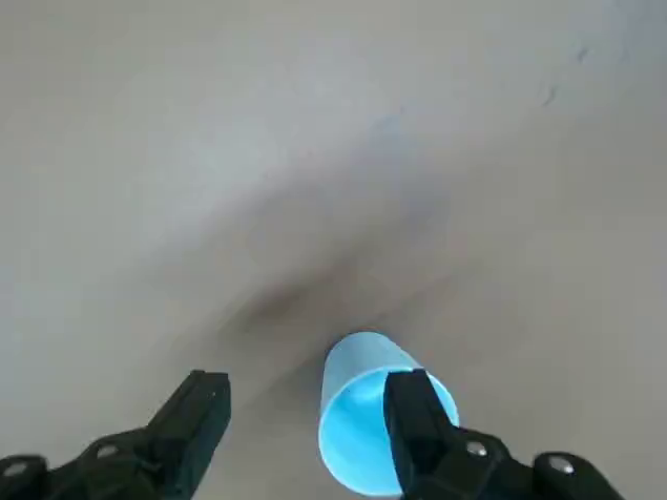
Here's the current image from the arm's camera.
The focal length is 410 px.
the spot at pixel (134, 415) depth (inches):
11.0
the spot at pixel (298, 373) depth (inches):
11.4
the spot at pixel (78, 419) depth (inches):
10.9
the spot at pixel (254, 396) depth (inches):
11.4
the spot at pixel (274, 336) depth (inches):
11.2
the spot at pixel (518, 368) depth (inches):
12.2
